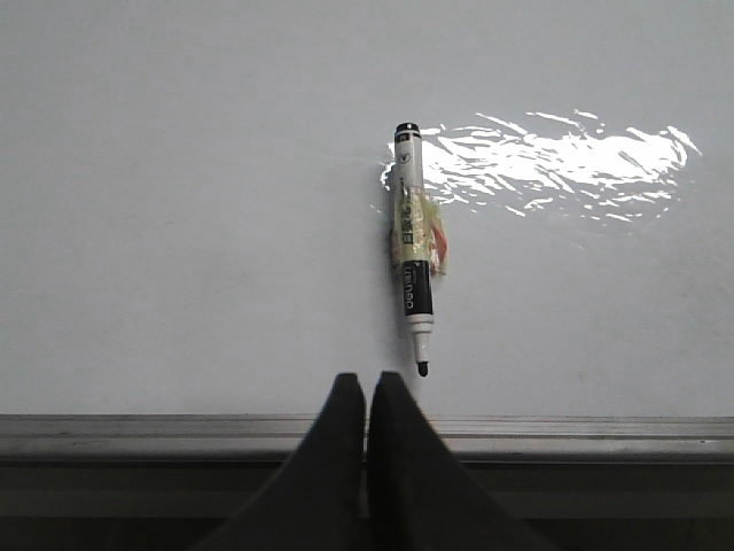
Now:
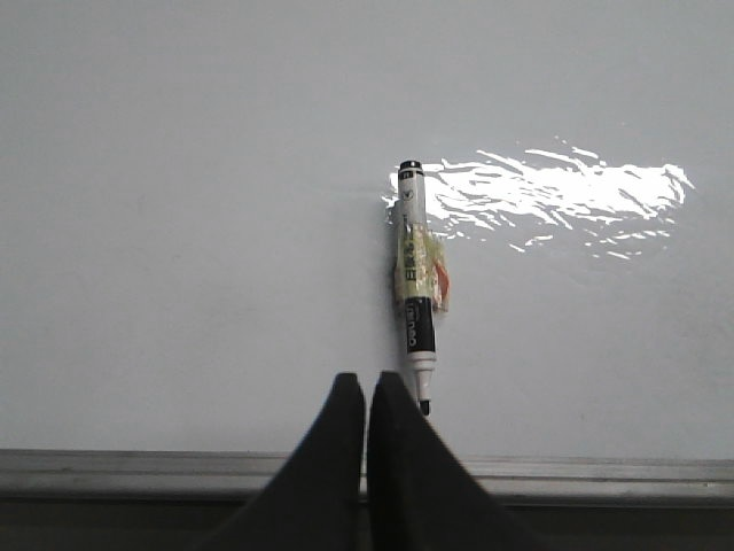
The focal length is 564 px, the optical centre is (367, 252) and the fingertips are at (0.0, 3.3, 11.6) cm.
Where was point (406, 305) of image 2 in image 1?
[404, 269]
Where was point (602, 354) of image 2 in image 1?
[601, 315]
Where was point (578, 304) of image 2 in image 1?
[577, 267]
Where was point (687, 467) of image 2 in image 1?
[684, 425]
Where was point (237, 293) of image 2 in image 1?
[232, 259]
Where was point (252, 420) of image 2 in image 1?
[249, 384]
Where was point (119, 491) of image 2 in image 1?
[119, 454]
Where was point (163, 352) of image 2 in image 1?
[158, 319]
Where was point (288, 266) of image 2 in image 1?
[283, 232]
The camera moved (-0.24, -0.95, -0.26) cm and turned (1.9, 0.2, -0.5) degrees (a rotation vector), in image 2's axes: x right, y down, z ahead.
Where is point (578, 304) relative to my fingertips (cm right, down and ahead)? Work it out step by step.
In image 1: (577, 267)
Lens distortion: small
Corrected for the turn = (577, 267) rotated by (-1.9, -0.2, 0.5) degrees = (575, 288)
Shift in y = 288 - 304 = -16 px
Pixels from centre = 288 - 252 = 36 px
Depth = (focal length * move down - pixels from centre * move ahead) / shift = (564 * (-0.95) - 36 * (-0.26)) / (-16) = (-535.8 - (-9.36)) / (-16) = -526.44 / (-16) = 32.9 cm
Right of the camera = (x - centre x) * depth / focal length = (578 - 367) * 32.9 / 564 = 12.3 cm
Down from the camera = (y - centre y) * depth / focal length = (304 - 252) * 32.9 / 564 = 3.0 cm
From the fingertips = (right, down, depth) - fingertips = (12.3, 3.0, 32.9) - (0.0, 3.3, 11.6) = (12.3, -0.3, 21.3) cm
Between the fingers? no
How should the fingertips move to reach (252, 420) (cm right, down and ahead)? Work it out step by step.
In image 1: (249, 384)
Lens distortion: small
Corrected for the turn = (249, 384) rotated by (-1.9, -0.2, 0.5) degrees = (245, 403)
Shift in y = 403 - 420 = -17 px
Pixels from centre = 403 - 252 = 151 px
Depth = (focal length * move down - pixels from centre * move ahead) / shift = (564 * (-0.95) - 151 * (-0.26)) / (-17) = (-535.8 - (-39.26)) / (-17) = -496.54 / (-17) = 29.2 cm
Right of the camera = (x - centre x) * depth / focal length = (252 - 367) * 29.2 / 564 = -6.0 cm
Down from the camera = (y - centre y) * depth / focal length = (420 - 252) * 29.2 / 564 = 8.7 cm
From the fingertips = (right, down, depth) - fingertips = (-6.0, 8.7, 29.2) - (0.0, 3.3, 11.6) = (-6.0, 5.4, 17.6) cm
Between the fingers? no
